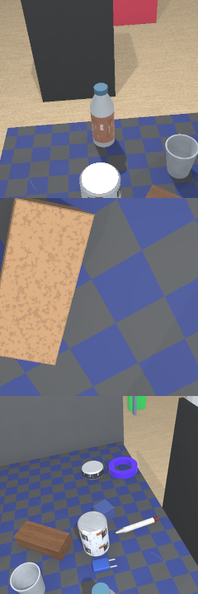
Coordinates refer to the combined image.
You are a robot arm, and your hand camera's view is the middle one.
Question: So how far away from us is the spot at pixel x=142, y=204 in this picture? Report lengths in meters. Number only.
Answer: 0.282

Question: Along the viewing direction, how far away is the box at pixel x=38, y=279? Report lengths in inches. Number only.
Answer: 8.3

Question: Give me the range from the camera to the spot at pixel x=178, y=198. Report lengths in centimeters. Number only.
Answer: 28.7

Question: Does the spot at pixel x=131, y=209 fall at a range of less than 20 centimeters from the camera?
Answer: no

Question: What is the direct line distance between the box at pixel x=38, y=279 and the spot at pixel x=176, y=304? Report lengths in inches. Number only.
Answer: 5.7

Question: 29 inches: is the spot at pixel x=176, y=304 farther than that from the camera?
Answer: no

